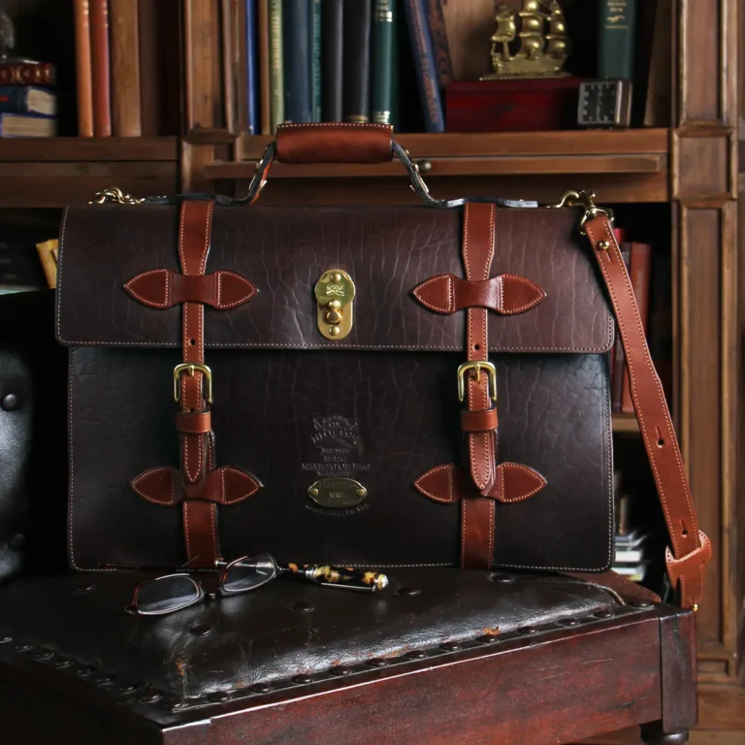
If I'm looking through this camera, how far away is the brass oval nameplate? No need to be exact. Don't use digits. -> One hundred nineteen centimetres
Which is more close to camera, the spot at x=467, y=623 or the spot at x=492, y=90? -> The spot at x=467, y=623
How much further away from here is the book seen at x=642, y=303 than the brass center lock seen at x=335, y=304? No need to be exact. Don't use digits. -> Forty-four centimetres
whats closer to the camera the spot at x=223, y=412 or the spot at x=336, y=192 -> The spot at x=223, y=412
what is distance of the leather briefcase to the camera
No need to be exact. Don't use digits. -> One hundred twenty centimetres
Q: distance between the brass oval nameplate seen at x=338, y=492 and the leather briefcase seen at x=352, y=381? No need to be exact. Don't use digits. -> Nine centimetres
